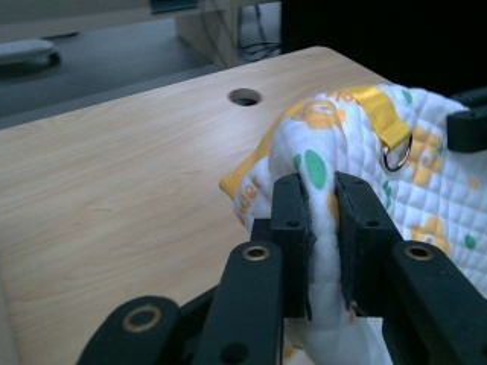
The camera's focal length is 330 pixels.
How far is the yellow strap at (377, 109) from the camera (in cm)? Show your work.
Physical size ≈ 3.7 cm
Edges: (359, 85), (401, 141)
Size in the image = √((401 - 359)² + (141 - 85)²) = 70 px
Distance = focal length · physical size / size in the image = 330 · 3.7 / 70 = 17.4 cm
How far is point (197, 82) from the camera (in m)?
0.503
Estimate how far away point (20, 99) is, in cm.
132.2
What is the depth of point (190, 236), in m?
0.310
